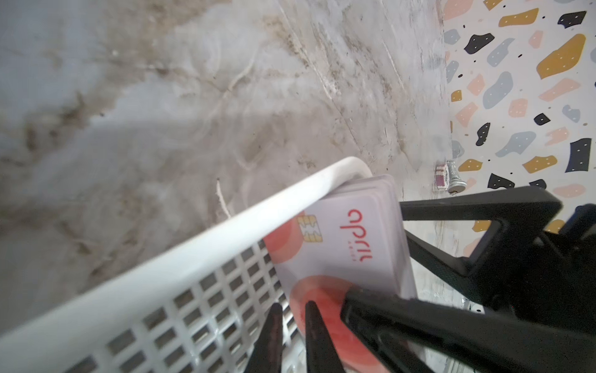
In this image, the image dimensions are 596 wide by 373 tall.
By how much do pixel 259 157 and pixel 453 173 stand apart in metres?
0.38

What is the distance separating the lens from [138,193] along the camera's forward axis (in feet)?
0.23

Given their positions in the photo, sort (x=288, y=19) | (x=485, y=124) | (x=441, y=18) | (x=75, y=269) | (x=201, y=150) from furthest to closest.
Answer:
(x=485, y=124) > (x=441, y=18) > (x=288, y=19) > (x=201, y=150) > (x=75, y=269)

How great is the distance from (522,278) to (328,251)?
112 mm

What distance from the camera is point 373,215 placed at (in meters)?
0.07

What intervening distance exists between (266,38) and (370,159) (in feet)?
0.39

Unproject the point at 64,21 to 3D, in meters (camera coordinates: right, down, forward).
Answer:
(-0.067, -0.044, 0.062)

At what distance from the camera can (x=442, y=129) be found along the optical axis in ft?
1.24

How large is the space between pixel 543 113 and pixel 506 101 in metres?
0.06

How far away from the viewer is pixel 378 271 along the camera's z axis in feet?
0.25

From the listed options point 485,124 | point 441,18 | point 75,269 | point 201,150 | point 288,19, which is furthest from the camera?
point 485,124

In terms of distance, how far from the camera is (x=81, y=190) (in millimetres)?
61

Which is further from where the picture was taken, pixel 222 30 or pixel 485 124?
pixel 485 124

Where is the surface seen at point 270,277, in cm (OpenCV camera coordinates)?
(-1.3, 4.2, 10.1)

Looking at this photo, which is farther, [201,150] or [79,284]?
[201,150]

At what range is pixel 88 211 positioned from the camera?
0.06 meters

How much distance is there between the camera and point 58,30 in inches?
2.39

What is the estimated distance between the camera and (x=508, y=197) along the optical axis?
106 millimetres

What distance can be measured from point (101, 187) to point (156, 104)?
0.104 feet

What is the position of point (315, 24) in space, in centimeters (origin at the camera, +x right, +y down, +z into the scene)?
(1.1, -9.9, 14.3)

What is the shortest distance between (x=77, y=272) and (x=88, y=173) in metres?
0.03

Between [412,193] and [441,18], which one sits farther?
[441,18]

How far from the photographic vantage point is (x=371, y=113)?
19.2 centimetres
